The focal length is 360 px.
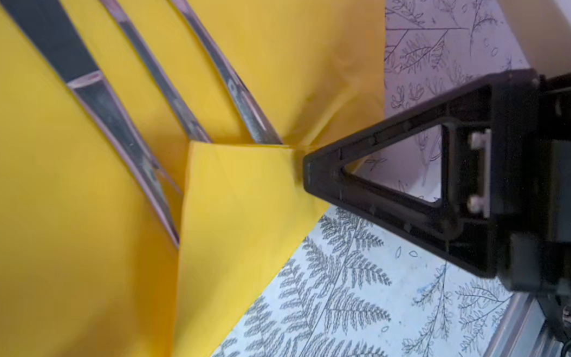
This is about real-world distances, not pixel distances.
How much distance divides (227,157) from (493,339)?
222 mm

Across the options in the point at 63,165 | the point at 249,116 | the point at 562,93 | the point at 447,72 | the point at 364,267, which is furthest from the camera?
the point at 447,72

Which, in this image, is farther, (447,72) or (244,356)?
(447,72)

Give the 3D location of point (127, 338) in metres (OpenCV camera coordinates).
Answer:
(-0.055, 0.052, 0.134)

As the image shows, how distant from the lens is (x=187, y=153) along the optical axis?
14.7 cm

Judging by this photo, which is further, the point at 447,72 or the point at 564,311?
the point at 564,311

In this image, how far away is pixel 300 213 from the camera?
0.167 metres

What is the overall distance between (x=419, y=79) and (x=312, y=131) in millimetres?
90

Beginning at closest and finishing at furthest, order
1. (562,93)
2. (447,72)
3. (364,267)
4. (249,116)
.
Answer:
(562,93)
(249,116)
(364,267)
(447,72)

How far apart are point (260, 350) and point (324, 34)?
0.142 metres

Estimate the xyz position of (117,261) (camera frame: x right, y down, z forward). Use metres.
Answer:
(-0.058, 0.027, 0.134)

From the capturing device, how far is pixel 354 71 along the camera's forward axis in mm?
189

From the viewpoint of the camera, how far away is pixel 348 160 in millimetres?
144

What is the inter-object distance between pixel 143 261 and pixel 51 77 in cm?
6.6

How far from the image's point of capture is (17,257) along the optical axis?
0.121 meters

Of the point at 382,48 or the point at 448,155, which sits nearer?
the point at 448,155

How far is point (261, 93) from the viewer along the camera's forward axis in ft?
0.532

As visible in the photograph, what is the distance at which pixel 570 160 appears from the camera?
92 millimetres

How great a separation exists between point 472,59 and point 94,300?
257 millimetres

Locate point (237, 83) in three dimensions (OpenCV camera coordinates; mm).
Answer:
(-19, -37, 152)

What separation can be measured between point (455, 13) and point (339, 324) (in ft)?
0.673

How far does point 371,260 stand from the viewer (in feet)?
0.626

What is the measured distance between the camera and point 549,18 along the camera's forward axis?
0.117 m
